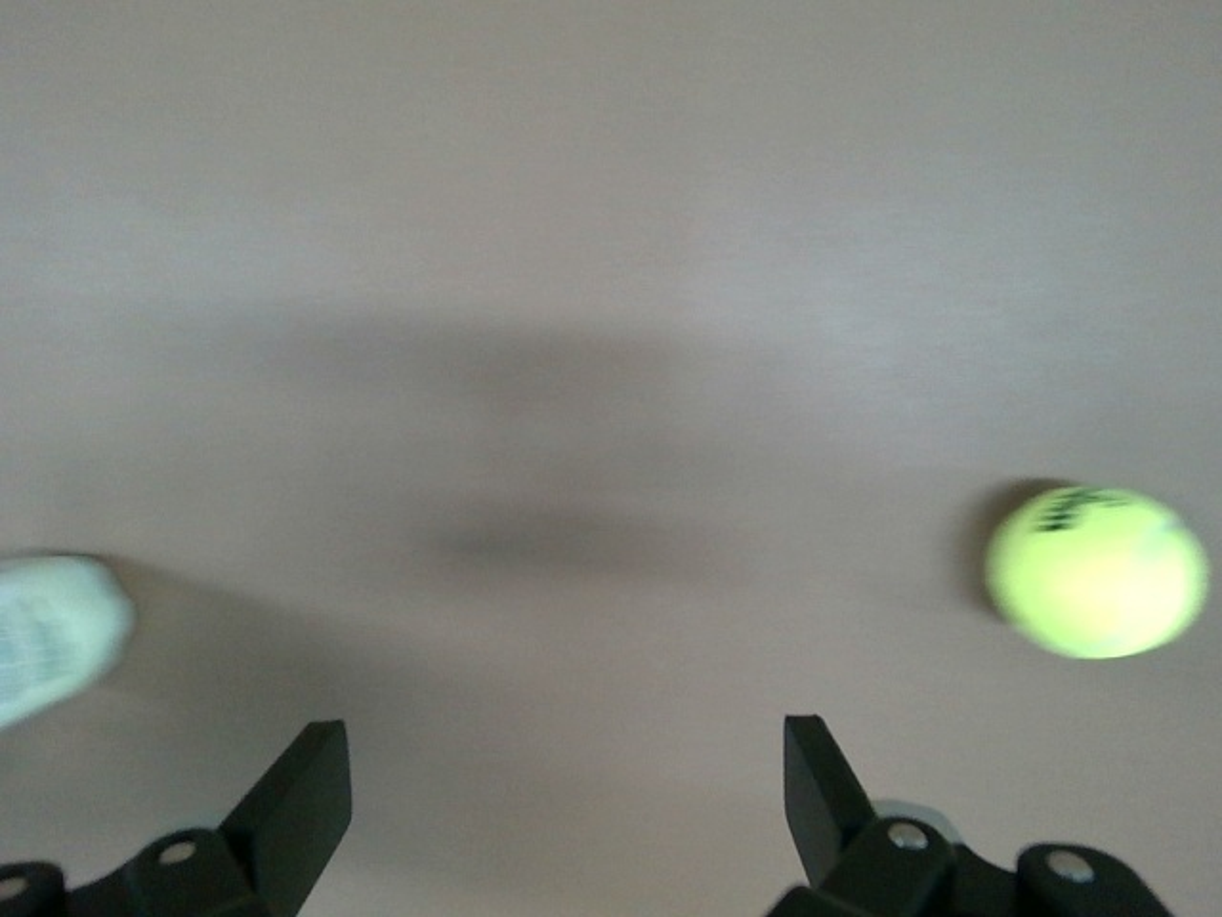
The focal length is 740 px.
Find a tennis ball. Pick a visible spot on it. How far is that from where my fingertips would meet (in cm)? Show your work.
Where the fingertips would meet: at (566, 730), depth ≈ 16.4 cm
Tennis ball: at (1096, 572), depth ≈ 27.0 cm
Ahead = object depth − fingertip depth = 27.0 − 16.4 = 10.6 cm
Right of the fingertips ≈ 18.8 cm
Down from the fingertips ≈ -1.9 cm
Total distance = √(ahead² + right² + down²) = √(10.6² + 18.8² + (-1.9)²) = 21.7 cm
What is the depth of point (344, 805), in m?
0.147
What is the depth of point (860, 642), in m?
0.339
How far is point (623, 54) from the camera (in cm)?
31.3
